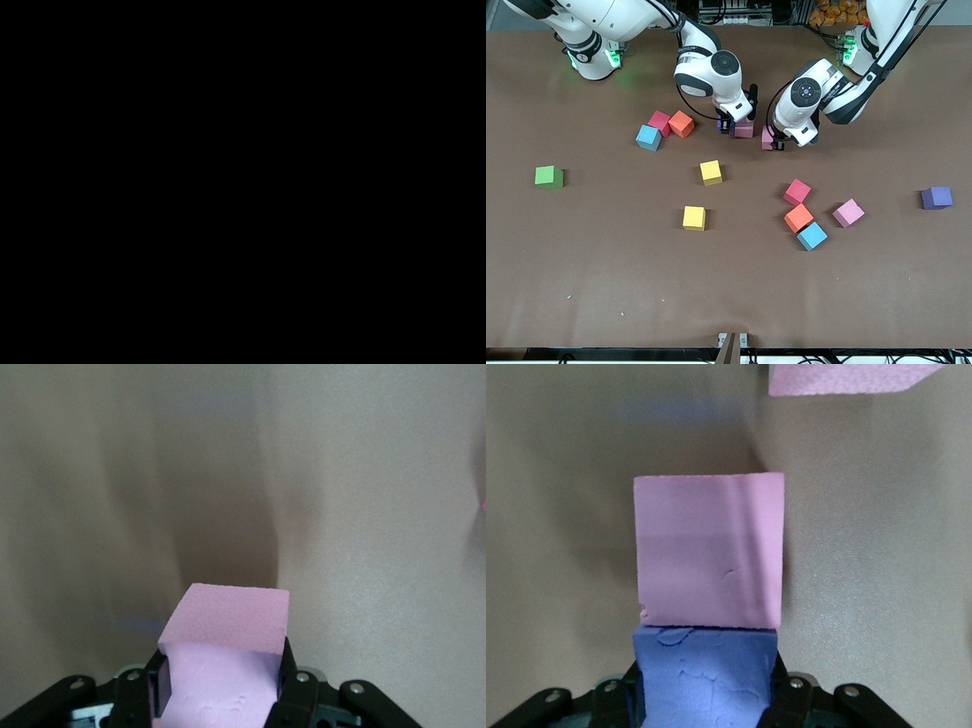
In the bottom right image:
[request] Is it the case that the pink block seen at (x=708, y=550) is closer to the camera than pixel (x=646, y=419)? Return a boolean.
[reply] true
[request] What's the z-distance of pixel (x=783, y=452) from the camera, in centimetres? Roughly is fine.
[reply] Around 17 cm.
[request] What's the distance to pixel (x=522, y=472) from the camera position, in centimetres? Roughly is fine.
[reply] It's about 18 cm away.
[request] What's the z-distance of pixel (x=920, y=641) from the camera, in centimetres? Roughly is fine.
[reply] It's 17 cm away.
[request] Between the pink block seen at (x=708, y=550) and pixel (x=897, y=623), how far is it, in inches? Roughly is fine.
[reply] That's roughly 5 in.
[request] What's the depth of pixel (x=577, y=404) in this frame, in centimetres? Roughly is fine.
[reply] 17 cm or so.
